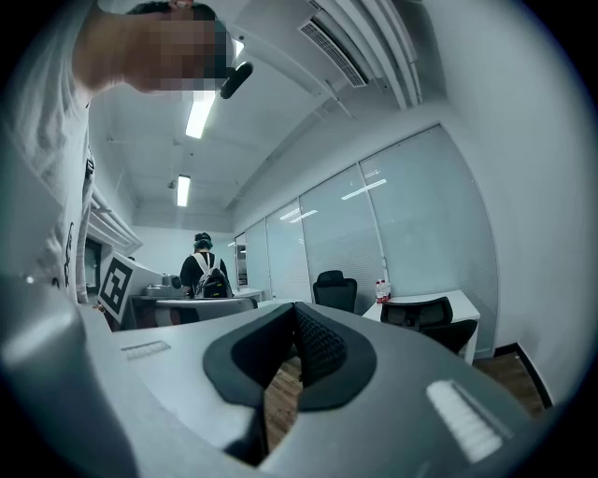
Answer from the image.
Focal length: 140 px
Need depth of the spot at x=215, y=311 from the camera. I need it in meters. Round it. 0.1 meters
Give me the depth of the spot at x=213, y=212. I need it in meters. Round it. 4.3 meters
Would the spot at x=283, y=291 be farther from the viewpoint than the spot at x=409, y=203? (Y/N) Y
